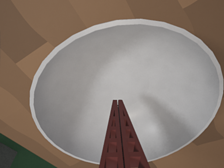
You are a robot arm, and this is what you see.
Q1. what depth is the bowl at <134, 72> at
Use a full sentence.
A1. Along the camera's viewing axis, the bowl at <134, 72> is 0.171 m out.

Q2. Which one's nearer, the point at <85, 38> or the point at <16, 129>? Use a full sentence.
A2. In this photo, of the point at <85, 38> and the point at <16, 129>, the one closer to the camera is the point at <85, 38>.

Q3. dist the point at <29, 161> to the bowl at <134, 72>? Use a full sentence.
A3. The estimated distance from the bowl at <134, 72> to the point at <29, 161> is 1.748 m.

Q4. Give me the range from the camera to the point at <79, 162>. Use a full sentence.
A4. The point at <79, 162> has a depth from the camera of 0.277 m.

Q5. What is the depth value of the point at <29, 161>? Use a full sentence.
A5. By my estimate, the point at <29, 161> is 1.490 m from the camera.

